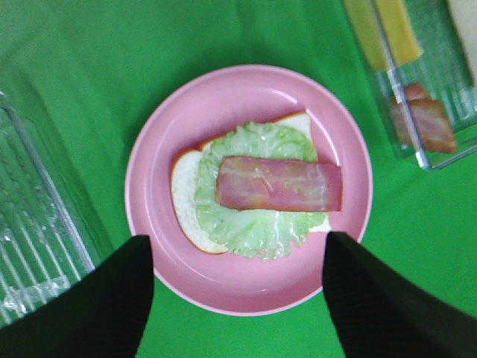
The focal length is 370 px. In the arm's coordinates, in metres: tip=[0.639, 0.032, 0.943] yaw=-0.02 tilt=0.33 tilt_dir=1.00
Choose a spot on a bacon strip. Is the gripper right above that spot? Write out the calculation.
Bacon strip: pixel (250, 183)
Going straight down, the gripper lands at: (192, 181)
Gap right in the image ≈ 0.049 m
Gap up in the image ≈ 0.000 m
Image right, in the arm's axes = (cos(yaw), sin(yaw)) = (cos(-0.02), sin(-0.02)) = (1.000, -0.020)
Image up, in the arm's axes = (-sin(yaw), cos(yaw)) = (0.020, 1.000)
Move = gap right × image right + gap up × image up = 0.049 × (1.000, -0.020) + 0.000 × (0.020, 1.000) = (0.049, -0.001) m
Target = tip + move = (0.639, 0.032) + (0.049, -0.001) = (0.688, 0.031) m
Distance to move = √(0.049² + (-0.001)²) = 0.049 m
Lined up (within 0.02 m)? 0.049 ≥ 0.02, so no
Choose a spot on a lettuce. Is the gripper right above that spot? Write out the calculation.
Lettuce: pixel (264, 234)
Going straight down, the gripper lands at: (192, 181)
Gap right in the image ≈ 0.063 m
Gap up in the image ≈ -0.047 m
Image right, in the arm's axes = (cos(yaw), sin(yaw)) = (cos(-0.02), sin(-0.02)) = (1.000, -0.020)
Image up, in the arm's axes = (-sin(yaw), cos(yaw)) = (0.020, 1.000)
Move = gap right × image right + gap up × image up = 0.063 × (1.000, -0.020) + (-0.047) × (0.020, 1.000) = (0.062, -0.048) m
Target = tip + move = (0.639, 0.032) + (0.062, -0.048) = (0.701, -0.016) m
Distance to move = √(0.062² + (-0.048)²) = 0.078 m
Lined up (within 0.02 m)? 0.078 ≥ 0.02, so no
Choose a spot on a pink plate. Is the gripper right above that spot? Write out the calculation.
Pink plate: pixel (227, 283)
Going straight down, the gripper lands at: (192, 181)
Gap right in the image ≈ 0.034 m
Gap up in the image ≈ -0.095 m
Image right, in the arm's axes = (cos(yaw), sin(yaw)) = (cos(-0.02), sin(-0.02)) = (1.000, -0.020)
Image up, in the arm's axes = (-sin(yaw), cos(yaw)) = (0.020, 1.000)
Move = gap right × image right + gap up × image up = 0.034 × (1.000, -0.020) + (-0.095) × (0.020, 1.000) = (0.032, -0.096) m
Target = tip + move = (0.639, 0.032) + (0.032, -0.096) = (0.671, -0.064) m
Distance to move = √(0.032² + (-0.096)²) = 0.101 m
Lined up (within 0.02 m)? 0.101 ≥ 0.02, so no
